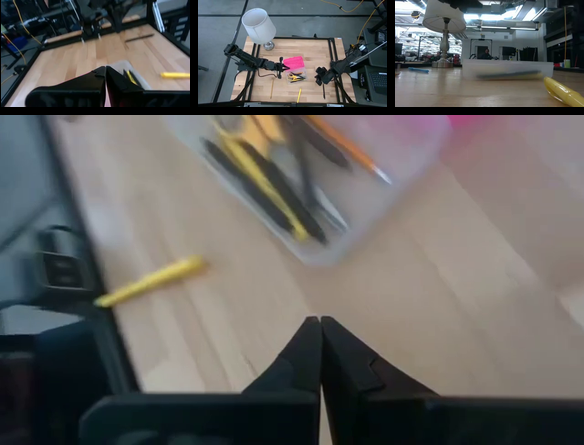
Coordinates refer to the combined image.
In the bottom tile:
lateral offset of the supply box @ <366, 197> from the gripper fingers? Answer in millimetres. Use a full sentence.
The left/right displacement of the supply box @ <366, 197> relative to the tool tip is 47 mm right.

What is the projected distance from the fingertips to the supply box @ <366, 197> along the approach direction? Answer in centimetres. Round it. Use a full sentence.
The remaining forward travel before the fingers are even with the supply box @ <366, 197> is 14 cm.

